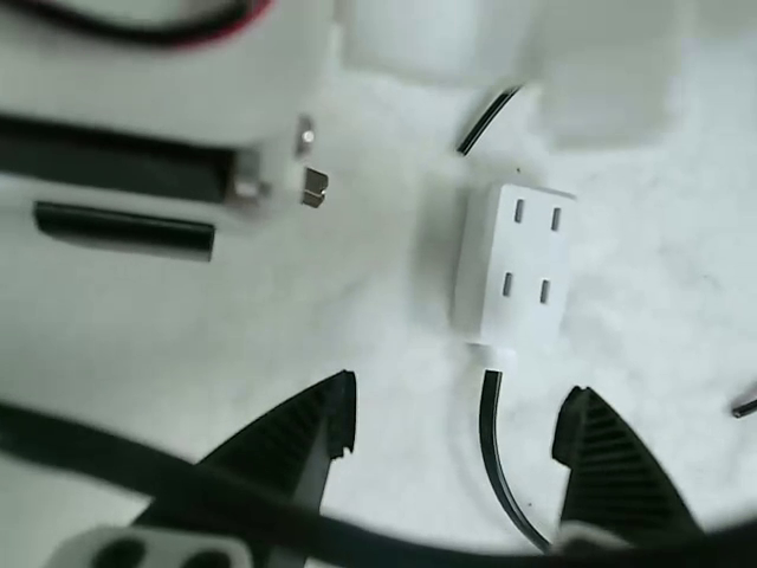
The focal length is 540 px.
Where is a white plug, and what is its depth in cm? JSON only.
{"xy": [511, 289], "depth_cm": 14.9}
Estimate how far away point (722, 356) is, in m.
0.191
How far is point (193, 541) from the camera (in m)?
0.070
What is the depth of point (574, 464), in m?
0.094
